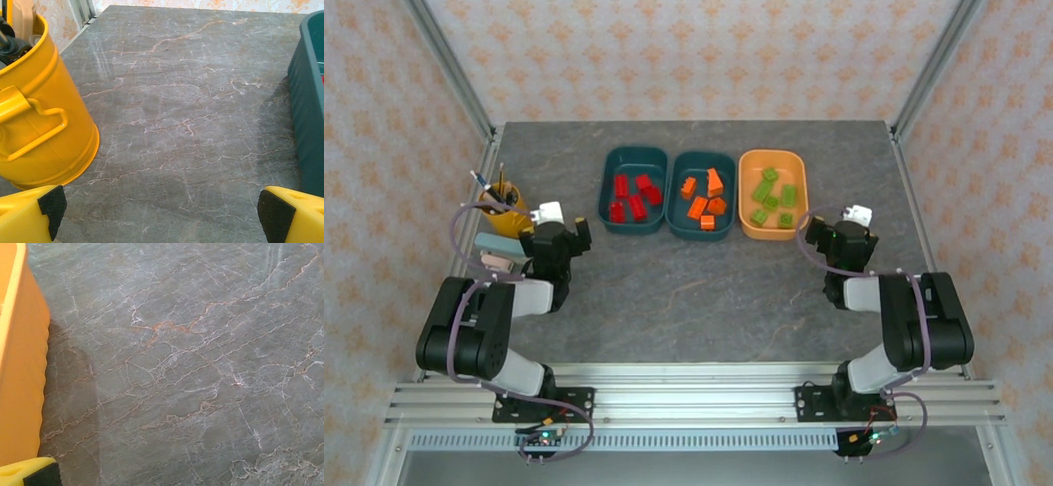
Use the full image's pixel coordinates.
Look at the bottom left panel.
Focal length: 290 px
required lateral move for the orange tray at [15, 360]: left
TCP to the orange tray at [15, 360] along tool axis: 0.064 meters
